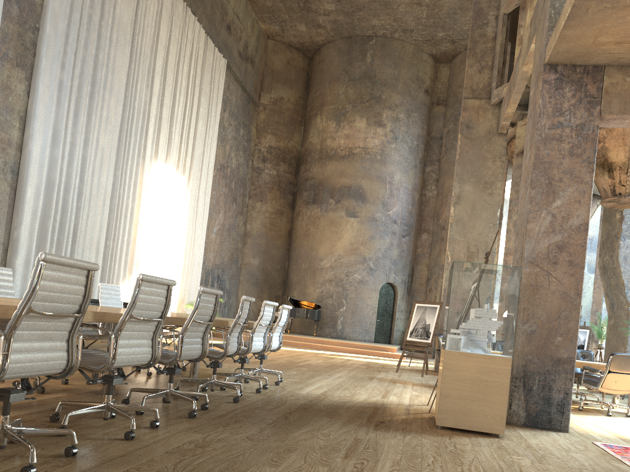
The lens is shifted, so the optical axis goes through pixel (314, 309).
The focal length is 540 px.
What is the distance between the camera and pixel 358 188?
1973cm

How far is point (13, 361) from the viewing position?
246 cm

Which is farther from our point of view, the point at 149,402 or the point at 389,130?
the point at 389,130

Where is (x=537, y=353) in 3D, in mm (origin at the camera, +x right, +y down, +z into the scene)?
(2322, 467, 5644)

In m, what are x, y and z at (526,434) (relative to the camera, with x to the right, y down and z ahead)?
(2.01, 1.20, 5.15)

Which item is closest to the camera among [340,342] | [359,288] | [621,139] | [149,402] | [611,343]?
[149,402]

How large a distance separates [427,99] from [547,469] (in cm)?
1957

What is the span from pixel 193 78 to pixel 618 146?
10.7 meters

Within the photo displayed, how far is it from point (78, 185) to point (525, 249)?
28.3ft

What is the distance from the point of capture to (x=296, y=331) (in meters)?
20.4

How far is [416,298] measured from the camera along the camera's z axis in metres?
21.1

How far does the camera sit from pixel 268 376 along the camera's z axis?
7.74m

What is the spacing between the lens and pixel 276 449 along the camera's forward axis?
3480 mm

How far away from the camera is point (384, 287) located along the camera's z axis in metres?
20.1

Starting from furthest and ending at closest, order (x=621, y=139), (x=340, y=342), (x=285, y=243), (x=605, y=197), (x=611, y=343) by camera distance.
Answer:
(x=285, y=243) → (x=340, y=342) → (x=611, y=343) → (x=605, y=197) → (x=621, y=139)

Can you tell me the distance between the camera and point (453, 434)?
4.71 metres

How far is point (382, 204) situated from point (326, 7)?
22.7 feet

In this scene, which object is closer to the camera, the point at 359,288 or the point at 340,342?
the point at 340,342

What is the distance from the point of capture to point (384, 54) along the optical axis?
1985cm

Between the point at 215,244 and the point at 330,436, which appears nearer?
the point at 330,436

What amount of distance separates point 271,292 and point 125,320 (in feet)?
59.3

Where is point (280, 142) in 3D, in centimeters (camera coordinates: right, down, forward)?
(-134, -653, 2124)

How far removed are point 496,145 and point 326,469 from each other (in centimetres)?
1134
